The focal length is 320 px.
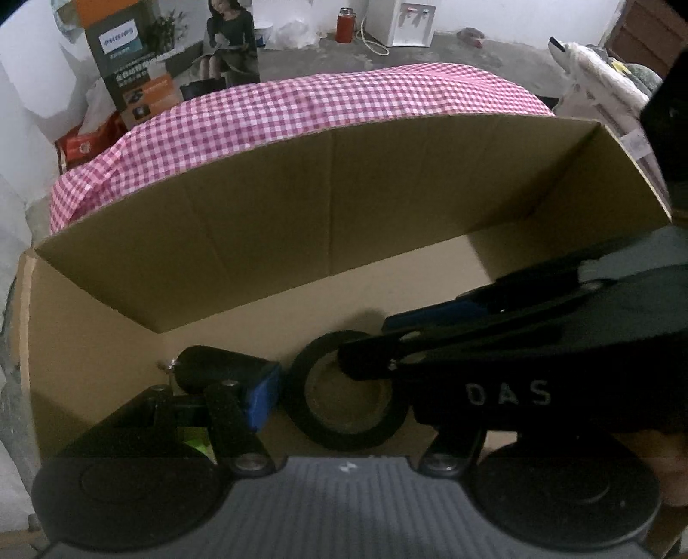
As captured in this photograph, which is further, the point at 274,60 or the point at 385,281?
the point at 274,60

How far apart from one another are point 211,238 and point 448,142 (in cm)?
11.6

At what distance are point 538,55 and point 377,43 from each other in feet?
4.214

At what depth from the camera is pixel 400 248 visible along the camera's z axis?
0.206 m

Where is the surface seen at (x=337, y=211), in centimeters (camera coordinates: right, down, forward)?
(-0.5, -3.9, 15.1)

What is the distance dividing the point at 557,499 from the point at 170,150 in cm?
29.9

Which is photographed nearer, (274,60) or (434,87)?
(434,87)

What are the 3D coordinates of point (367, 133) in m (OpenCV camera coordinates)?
(0.008, -0.062, 0.114)

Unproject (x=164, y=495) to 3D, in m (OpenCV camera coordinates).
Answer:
(-0.033, 0.036, 0.042)

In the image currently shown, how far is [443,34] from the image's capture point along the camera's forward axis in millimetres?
1343

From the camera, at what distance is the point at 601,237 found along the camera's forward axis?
0.555ft

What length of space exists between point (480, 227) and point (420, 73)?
0.681 feet

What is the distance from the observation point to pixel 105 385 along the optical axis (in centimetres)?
10.5

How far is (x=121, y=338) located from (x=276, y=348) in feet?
0.291

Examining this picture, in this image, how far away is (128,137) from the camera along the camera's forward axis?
20.1 cm

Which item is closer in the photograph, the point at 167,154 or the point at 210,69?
the point at 167,154

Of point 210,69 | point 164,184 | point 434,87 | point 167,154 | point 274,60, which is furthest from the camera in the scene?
point 274,60

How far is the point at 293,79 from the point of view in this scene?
25.5cm

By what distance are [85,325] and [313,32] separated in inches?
62.16

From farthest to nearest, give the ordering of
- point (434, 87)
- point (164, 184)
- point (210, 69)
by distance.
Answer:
1. point (210, 69)
2. point (434, 87)
3. point (164, 184)

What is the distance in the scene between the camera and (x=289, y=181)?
122 millimetres

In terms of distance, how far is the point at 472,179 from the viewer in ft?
0.542

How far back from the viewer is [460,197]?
0.585 feet
